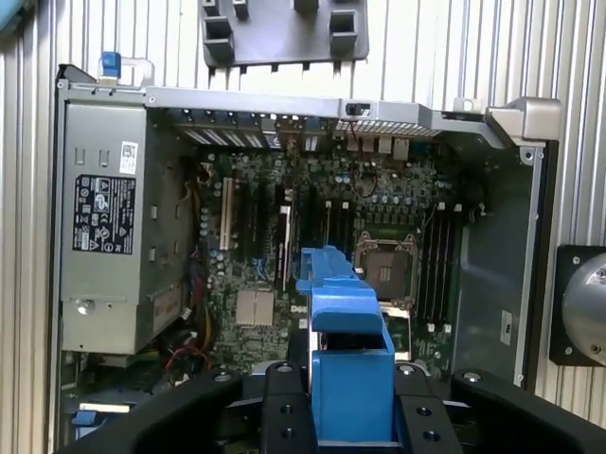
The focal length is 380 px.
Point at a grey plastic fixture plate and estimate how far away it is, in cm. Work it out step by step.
Pixel: (270, 33)
Edge pixels: (203, 33), (367, 33)
Apparent size = 367 − 203 = 164 px
True size ≈ 20.2 cm
Distance = focal length × true size ÷ apparent size = 380 × 20.2 ÷ 164 = 46.8 cm
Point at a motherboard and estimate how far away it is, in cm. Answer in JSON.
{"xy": [388, 208], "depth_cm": 46.4}
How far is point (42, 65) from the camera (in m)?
0.474
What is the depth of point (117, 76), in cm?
31.2
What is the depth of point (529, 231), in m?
0.324
